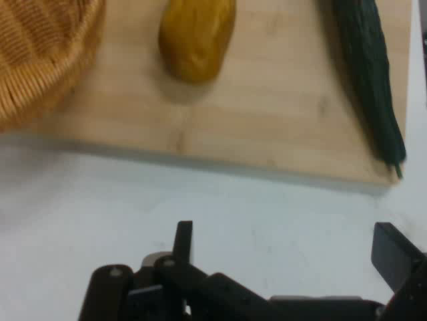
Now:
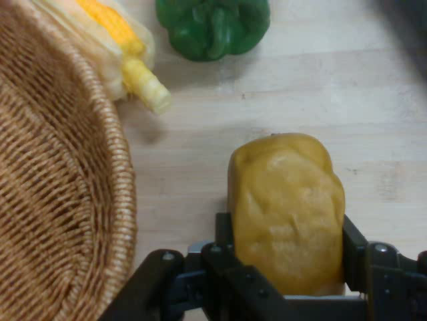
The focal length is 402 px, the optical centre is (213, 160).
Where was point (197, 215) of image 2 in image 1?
[147, 28]
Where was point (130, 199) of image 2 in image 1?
out of view
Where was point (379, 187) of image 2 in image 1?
[264, 27]
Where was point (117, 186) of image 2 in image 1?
out of view
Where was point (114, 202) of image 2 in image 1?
out of view
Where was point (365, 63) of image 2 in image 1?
out of view
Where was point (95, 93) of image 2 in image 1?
out of view
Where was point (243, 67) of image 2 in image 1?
out of view
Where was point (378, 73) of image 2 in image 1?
out of view
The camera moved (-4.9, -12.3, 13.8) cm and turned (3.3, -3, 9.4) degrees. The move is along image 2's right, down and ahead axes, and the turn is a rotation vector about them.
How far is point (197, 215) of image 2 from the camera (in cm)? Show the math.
In image 1: (147, 28)
Lens distortion: small
Without the rotation = (147, 28) rotated by (-3.3, 3, -9.4) degrees = (151, 65)
Shift in y = 65 - 215 = -150 px
Pixels from centre = 65 - 160 = -95 px
Depth = (focal length * move down - pixels from centre * move ahead) / shift = (402 * (-12.3) - (-95) * 13.8) / (-150) = (-4944.6 - (-1311)) / (-150) = -3633.6 / (-150) = 24.2 cm
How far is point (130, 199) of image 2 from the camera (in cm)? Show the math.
In image 1: out of view, so can't triangulate
Depth ~ 17.7 cm
